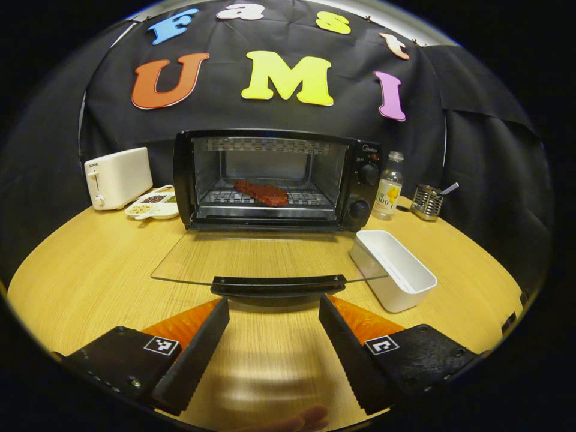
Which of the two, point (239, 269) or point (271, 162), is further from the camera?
point (271, 162)

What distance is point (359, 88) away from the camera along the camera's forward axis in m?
0.552

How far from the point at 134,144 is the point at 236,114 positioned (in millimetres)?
393

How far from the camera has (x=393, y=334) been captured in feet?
0.227

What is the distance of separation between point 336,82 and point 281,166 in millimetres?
467

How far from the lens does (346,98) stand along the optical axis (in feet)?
1.860

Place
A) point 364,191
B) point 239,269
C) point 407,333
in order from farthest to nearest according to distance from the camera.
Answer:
point 364,191, point 239,269, point 407,333

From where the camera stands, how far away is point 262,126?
1.862ft

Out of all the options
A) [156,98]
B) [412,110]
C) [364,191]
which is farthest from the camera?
[412,110]

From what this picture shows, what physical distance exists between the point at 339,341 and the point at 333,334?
14 mm

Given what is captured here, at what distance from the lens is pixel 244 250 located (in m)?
0.288

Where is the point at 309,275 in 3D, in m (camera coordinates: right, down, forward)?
(0.030, 0.091, 0.249)

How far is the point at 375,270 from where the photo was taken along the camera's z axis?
21.8cm

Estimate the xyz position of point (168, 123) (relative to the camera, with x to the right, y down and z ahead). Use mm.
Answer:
(-398, -363, 489)

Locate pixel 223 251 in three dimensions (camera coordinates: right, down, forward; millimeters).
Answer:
(-100, 63, 280)

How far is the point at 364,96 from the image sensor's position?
56.9 cm

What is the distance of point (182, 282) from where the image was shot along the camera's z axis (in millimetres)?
206

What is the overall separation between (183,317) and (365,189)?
0.314 m

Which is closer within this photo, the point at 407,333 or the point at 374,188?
the point at 407,333

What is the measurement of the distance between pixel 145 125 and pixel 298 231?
66.4cm

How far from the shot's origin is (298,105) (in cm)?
55.8

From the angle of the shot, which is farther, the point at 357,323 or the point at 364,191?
the point at 364,191

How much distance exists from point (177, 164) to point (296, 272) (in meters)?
0.251
